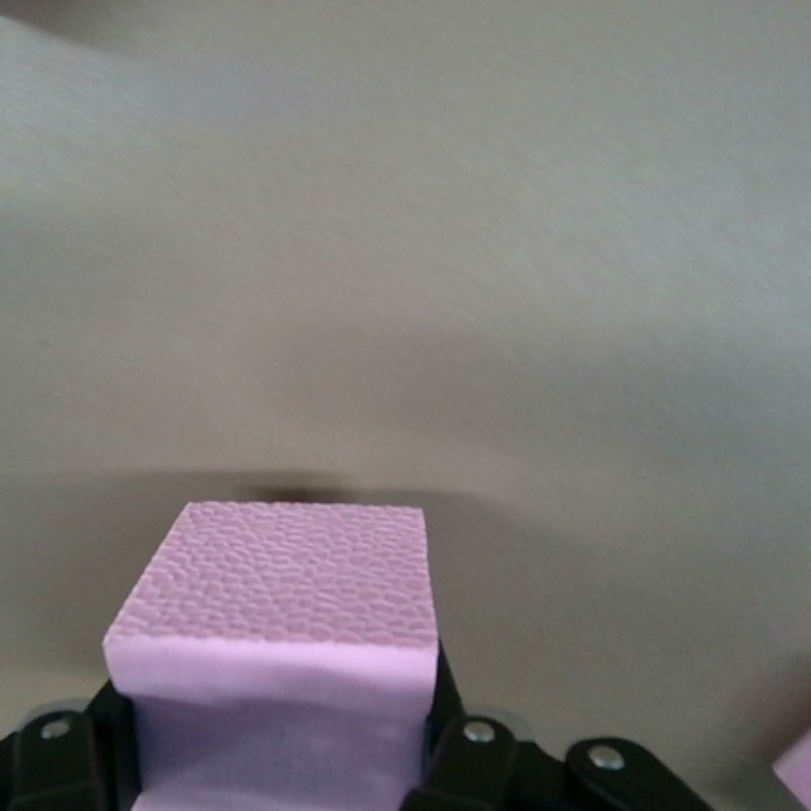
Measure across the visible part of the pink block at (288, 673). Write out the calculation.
Actual size ≈ 5.7 cm
Endpoints: (109, 673), (435, 673)
Apparent size = 435 − 109 = 326 px
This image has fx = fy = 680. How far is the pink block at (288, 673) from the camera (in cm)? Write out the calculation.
Depth = focal length × actual size ÷ apparent size = 680 × 5.7 ÷ 326 = 11.9 cm
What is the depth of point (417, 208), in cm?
18.8
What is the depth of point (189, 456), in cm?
20.3
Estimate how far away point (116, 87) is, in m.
0.177
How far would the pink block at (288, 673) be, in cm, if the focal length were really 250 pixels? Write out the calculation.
Depth = focal length × actual size ÷ apparent size = 250 × 5.7 ÷ 326 = 4.4 cm
